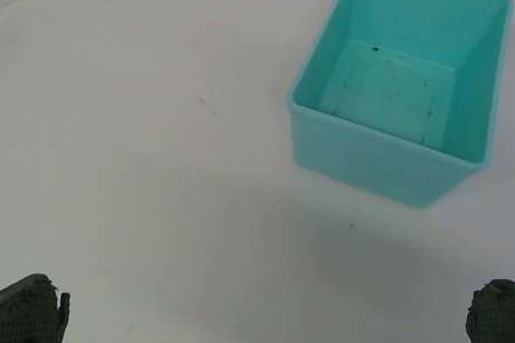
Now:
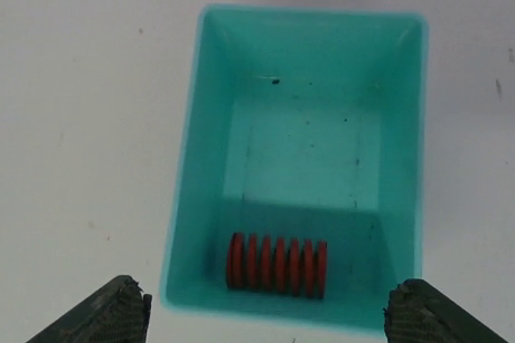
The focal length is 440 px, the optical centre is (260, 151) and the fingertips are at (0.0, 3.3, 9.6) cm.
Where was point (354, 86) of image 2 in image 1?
[435, 66]
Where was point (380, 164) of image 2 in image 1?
[447, 119]
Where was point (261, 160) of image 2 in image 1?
[353, 92]
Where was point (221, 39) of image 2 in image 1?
out of view
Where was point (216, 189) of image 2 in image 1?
[316, 101]
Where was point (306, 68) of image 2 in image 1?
[403, 40]
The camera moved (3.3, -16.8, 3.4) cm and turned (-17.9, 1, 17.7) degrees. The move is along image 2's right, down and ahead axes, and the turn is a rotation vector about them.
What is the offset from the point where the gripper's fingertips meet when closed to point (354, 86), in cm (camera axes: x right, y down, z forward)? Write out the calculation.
In image 1: (435, 66)
Lens distortion: small
With the camera's turn undone = (435, 66) rotated by (17.9, -1, -17.7) degrees = (389, -146)
Shift in y = -146 − 86 = -232 px
Pixels from centre = -146 − 151 = -297 px
Depth = (focal length × move down − pixels from centre × move ahead) / shift = (440 × (-16.8) − (-297) × 3.4) / (-232) = (-7392 − (-1009.8)) / (-232) = -6382.2 / (-232) = 27.5 cm
Right of the camera = (x − centre x) × depth / focal length = (354 − 260) × 27.5 / 440 = 5.9 cm
Down from the camera = (y − centre y) × depth / focal length = (86 − 151) × 27.5 / 440 = -4.1 cm
Offset = (right, down, depth) − fingertips = (5.9, -4.1, 27.5) − (0.0, 3.3, 9.6) = (5.9, -7.4, 17.9) cm
If I closed now, would that point be between the fingertips? no
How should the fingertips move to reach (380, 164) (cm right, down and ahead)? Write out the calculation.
In image 1: (447, 119)
Lens distortion: small
With the camera's turn undone = (447, 119) rotated by (17.9, -1, -17.7) degrees = (413, -86)
Shift in y = -86 − 164 = -250 px
Pixels from centre = -86 − 151 = -237 px
Depth = (focal length × move down − pixels from centre × move ahead) / shift = (440 × (-16.8) − (-237) × 3.4) / (-250) = (-7392 − (-805.8)) / (-250) = -6586.2 / (-250) = 26.3 cm
Right of the camera = (x − centre x) × depth / focal length = (380 − 260) × 26.3 / 440 = 7.2 cm
Down from the camera = (y − centre y) × depth / focal length = (164 − 151) × 26.3 / 440 = 0.8 cm
Offset = (right, down, depth) − fingertips = (7.2, 0.8, 26.3) − (0.0, 3.3, 9.6) = (7.2, -2.5, 16.7) cm
If I closed now, would that point be between the fingertips? no
